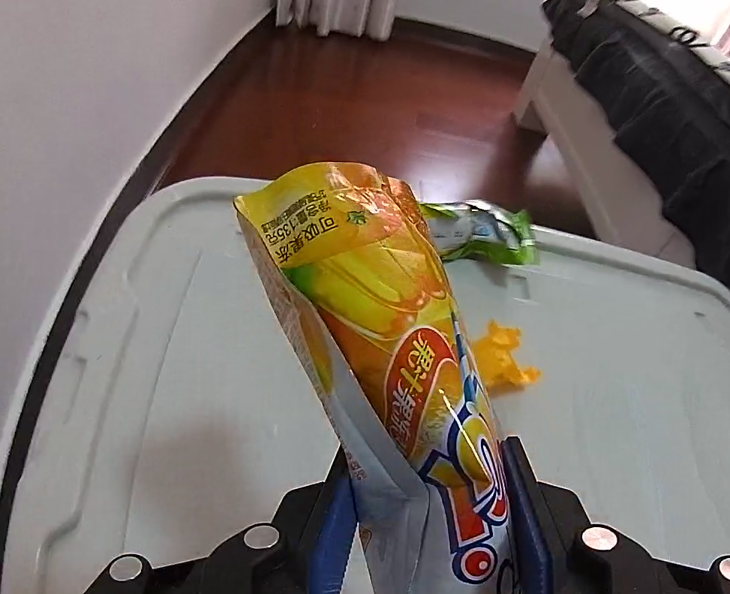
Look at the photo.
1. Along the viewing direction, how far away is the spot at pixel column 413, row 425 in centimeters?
About 8.6 centimetres
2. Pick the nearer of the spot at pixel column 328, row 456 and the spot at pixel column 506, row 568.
The spot at pixel column 506, row 568
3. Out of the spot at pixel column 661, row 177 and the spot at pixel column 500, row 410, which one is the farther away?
The spot at pixel column 661, row 177
